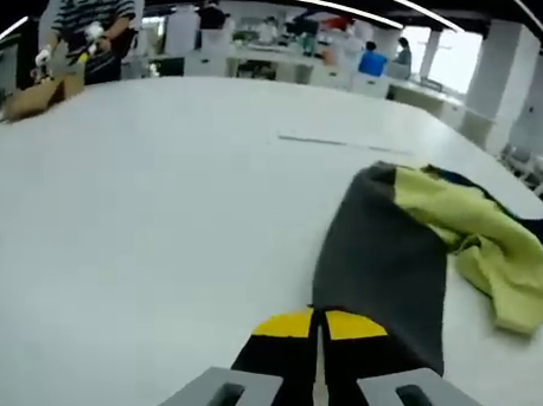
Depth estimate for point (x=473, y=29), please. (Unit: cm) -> 294.1 cm
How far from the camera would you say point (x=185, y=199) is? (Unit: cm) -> 27.5 cm
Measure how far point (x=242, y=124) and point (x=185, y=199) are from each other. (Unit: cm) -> 25.7 cm
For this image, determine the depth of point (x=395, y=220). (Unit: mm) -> 225 mm
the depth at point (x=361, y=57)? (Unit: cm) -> 210.7 cm
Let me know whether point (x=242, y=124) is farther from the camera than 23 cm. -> yes
